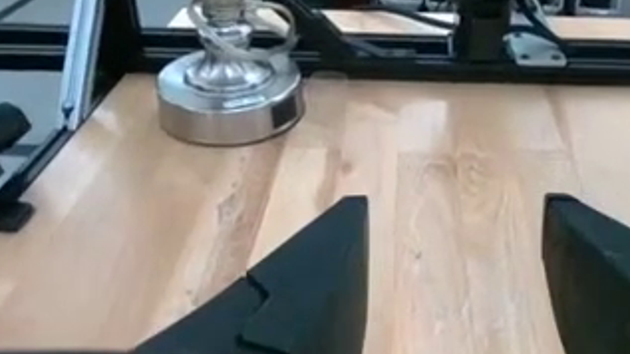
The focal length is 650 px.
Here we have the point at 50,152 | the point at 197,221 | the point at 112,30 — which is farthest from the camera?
the point at 112,30

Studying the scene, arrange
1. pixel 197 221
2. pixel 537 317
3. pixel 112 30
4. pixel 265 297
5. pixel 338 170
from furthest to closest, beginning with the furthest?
pixel 112 30, pixel 338 170, pixel 197 221, pixel 537 317, pixel 265 297

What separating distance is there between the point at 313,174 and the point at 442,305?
157 millimetres

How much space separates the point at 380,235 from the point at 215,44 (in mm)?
211

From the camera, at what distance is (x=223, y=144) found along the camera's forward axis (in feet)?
1.747

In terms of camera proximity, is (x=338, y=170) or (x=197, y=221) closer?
(x=197, y=221)

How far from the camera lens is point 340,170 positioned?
498 mm

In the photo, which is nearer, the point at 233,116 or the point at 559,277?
the point at 559,277

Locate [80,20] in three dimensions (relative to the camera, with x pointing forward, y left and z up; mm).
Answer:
(579, 204, 139)

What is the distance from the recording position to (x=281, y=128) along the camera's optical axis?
0.542 m

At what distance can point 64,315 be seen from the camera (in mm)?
397

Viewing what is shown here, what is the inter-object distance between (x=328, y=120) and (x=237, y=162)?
0.306ft

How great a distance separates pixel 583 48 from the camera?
61.6cm

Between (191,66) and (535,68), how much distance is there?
31.7 cm

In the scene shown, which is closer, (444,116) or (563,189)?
(563,189)

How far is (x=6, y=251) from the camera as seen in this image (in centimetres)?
44.5

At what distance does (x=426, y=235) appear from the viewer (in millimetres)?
431

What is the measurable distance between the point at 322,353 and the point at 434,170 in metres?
0.430

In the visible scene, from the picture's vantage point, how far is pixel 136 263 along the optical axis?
0.429 meters

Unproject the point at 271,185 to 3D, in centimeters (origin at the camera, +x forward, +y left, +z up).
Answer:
(48.6, 3.1, -0.6)

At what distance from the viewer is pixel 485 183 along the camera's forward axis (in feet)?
1.554

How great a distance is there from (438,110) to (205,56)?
0.207 m

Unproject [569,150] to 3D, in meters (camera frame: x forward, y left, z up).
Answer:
(0.504, -0.208, 0.021)
